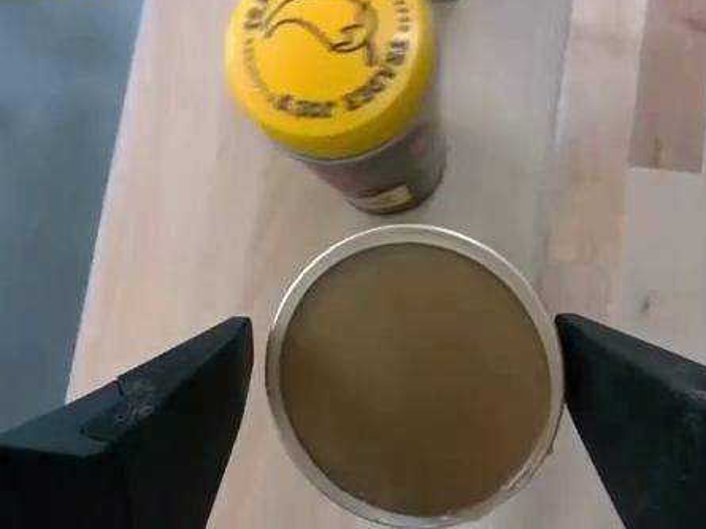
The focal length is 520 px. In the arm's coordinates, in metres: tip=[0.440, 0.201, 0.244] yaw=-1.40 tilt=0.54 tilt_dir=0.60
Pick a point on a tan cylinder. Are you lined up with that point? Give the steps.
Tan cylinder: pixel (411, 374)
Where the gripper would land: (406, 337)
Error right in the picture ≈ 0.003 m
Error up in the picture ≈ -0.007 m
Picture right, in the arm's axes = (cos(yaw), sin(yaw)) = (cos(-1.40), sin(-1.40)) = (0.170, -0.985)
Picture up, in the arm's axes = (-sin(yaw), cos(yaw)) = (0.985, 0.170)
Move = error right × picture right + error up × picture up = 0.003 × (0.170, -0.985) + (-0.007) × (0.985, 0.170) = (-0.006, -0.004) m
Target = tip + move = (0.440, 0.201) + (-0.006, -0.004) = (0.434, 0.197) m
Distance to move = √((-0.006)² + (-0.004)²) = 0.007 m
Lined up (within 0.02 m)? 0.007 < 0.02, so yes
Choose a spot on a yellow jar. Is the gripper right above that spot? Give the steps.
Yellow jar: pixel (332, 69)
Where the gripper would land: (406, 337)
Error right in the picture ≈ -0.013 m
Error up in the picture ≈ 0.058 m
Picture right, in the arm's axes = (cos(yaw), sin(yaw)) = (cos(-1.40), sin(-1.40)) = (0.170, -0.985)
Picture up, in the arm's axes = (-sin(yaw), cos(yaw)) = (0.985, 0.170)
Move = error right × picture right + error up × picture up = -0.013 × (0.170, -0.985) + 0.058 × (0.985, 0.170) = (0.055, 0.023) m
Target = tip + move = (0.440, 0.201) + (0.055, 0.023) = (0.495, 0.224) m
Distance to move = √(0.055² + 0.023²) = 0.060 m
Lined up (within 0.02 m)? 0.060 ≥ 0.02, so no
